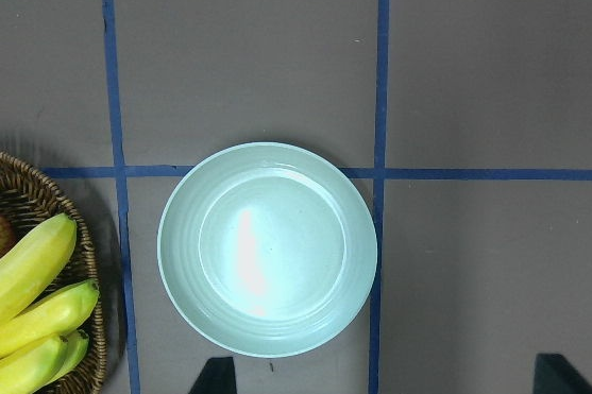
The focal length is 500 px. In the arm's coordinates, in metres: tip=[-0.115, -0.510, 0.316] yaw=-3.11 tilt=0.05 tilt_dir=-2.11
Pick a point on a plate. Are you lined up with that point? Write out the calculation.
Plate: pixel (268, 249)
Going straight down, the gripper lands at: (359, 236)
Error right in the picture ≈ -0.085 m
Error up in the picture ≈ -0.013 m
Picture right, in the arm's axes = (cos(yaw), sin(yaw)) = (cos(-3.11), sin(-3.11)) = (-1.000, -0.032)
Picture up, in the arm's axes = (-sin(yaw), cos(yaw)) = (0.032, -1.000)
Move = error right × picture right + error up × picture up = -0.085 × (-1.000, -0.032) + (-0.013) × (0.032, -1.000) = (0.085, 0.016) m
Goal = tip + move = (-0.115, -0.510) + (0.085, 0.016) = (-0.030, -0.494) m
Length of the move = √(0.085² + 0.016²) = 0.086 m
Lined up (within 0.02 m)? 0.086 ≥ 0.02, so no
